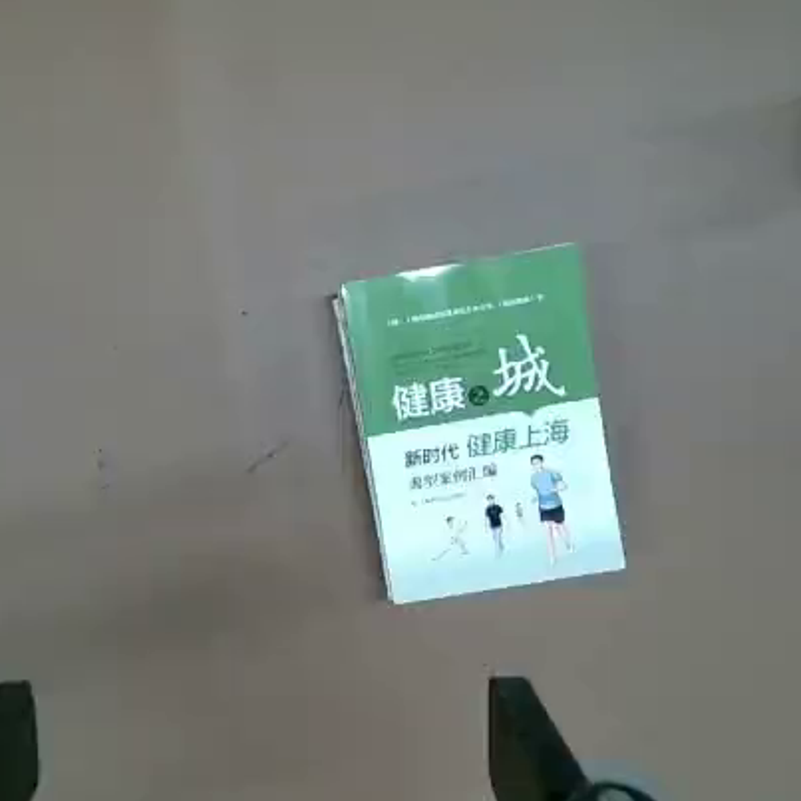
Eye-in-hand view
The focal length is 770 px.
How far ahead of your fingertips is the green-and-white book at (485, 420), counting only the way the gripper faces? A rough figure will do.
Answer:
41 cm
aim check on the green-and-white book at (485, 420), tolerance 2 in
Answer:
no
